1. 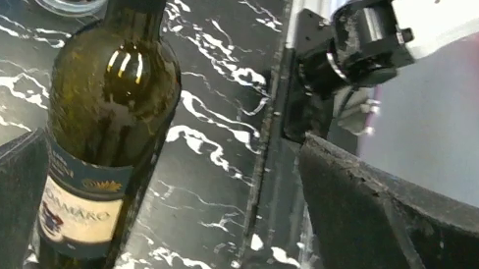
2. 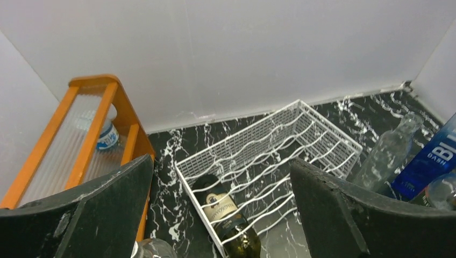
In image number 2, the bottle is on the right.
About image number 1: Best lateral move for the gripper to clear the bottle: right.
